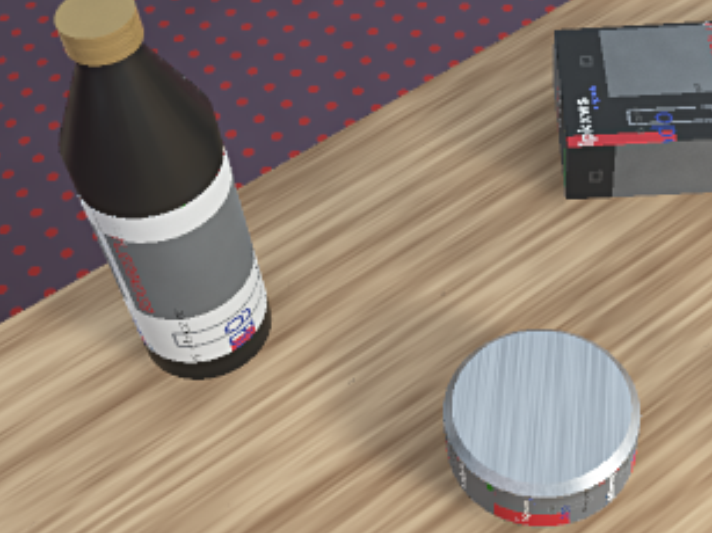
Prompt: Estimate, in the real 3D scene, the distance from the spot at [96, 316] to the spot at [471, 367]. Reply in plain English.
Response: Straight line: 203 millimeters.

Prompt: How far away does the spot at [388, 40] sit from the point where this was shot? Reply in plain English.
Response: 2107 millimeters from the camera.

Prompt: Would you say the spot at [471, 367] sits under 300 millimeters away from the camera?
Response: No.

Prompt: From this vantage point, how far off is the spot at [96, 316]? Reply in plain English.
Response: I'd estimate 609 millimeters.

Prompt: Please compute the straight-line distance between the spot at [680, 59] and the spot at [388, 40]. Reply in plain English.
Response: Looks like 1520 millimeters.

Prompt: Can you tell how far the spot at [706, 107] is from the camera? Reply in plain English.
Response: Somewhere near 595 millimeters.

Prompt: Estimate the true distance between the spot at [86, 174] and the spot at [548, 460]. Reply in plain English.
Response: Best guess: 219 millimeters.

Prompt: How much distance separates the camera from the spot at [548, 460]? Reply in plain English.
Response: 487 millimeters from the camera.

